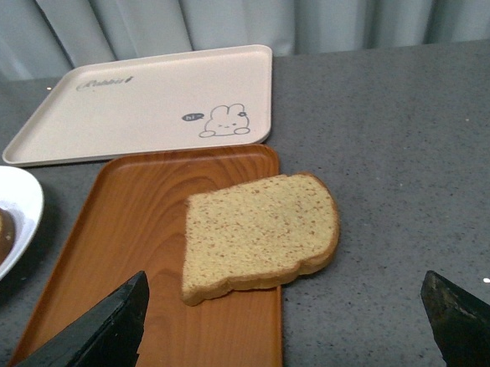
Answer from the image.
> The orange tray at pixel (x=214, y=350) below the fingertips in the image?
yes
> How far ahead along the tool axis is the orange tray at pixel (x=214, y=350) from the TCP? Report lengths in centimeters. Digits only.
8.9
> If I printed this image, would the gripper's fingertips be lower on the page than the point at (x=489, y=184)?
yes
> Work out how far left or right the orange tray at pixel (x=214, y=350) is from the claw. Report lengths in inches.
1.5 left
